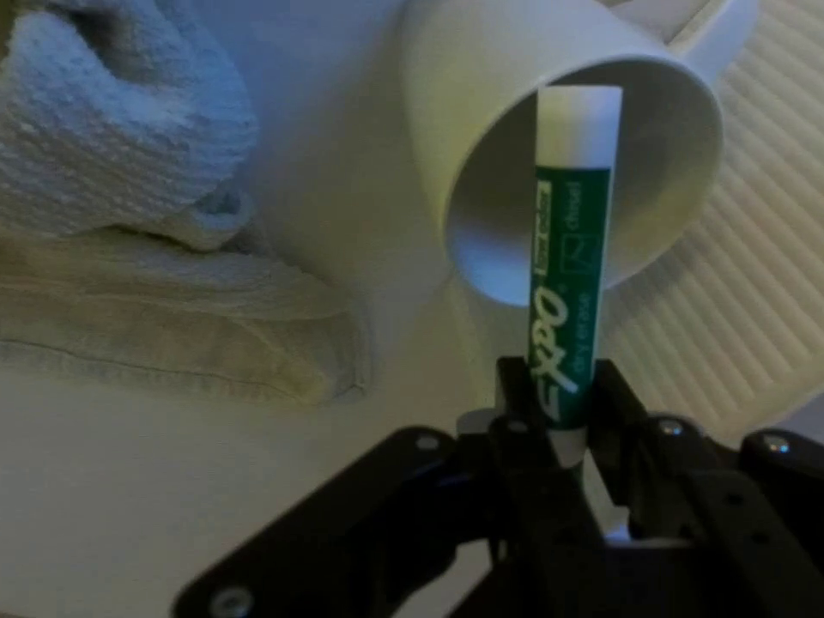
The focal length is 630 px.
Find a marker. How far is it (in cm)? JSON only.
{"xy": [584, 117], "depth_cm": 12.8}
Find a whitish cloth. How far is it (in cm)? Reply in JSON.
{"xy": [81, 269], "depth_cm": 23.8}
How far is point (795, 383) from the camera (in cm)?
18.2
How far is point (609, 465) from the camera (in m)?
0.144
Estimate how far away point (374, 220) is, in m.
0.296
